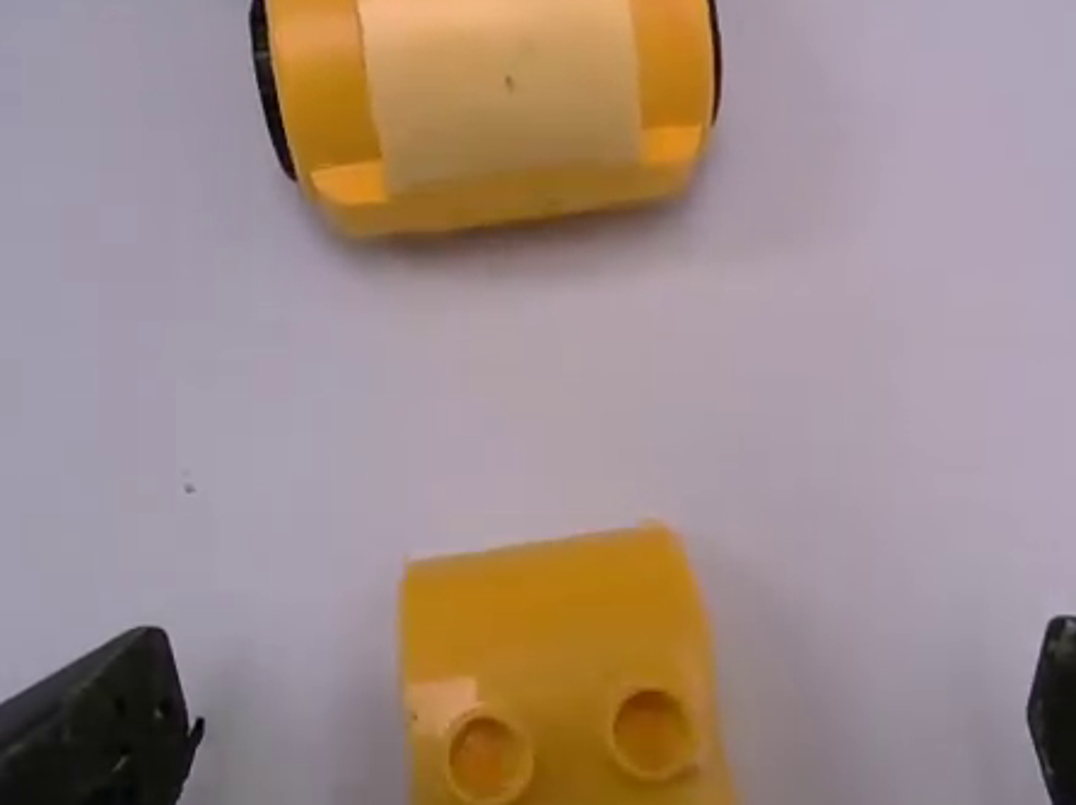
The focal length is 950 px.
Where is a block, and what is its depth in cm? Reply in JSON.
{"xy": [563, 683], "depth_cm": 9.4}
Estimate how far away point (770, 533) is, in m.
0.125
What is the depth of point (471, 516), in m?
0.124
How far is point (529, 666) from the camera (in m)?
0.095
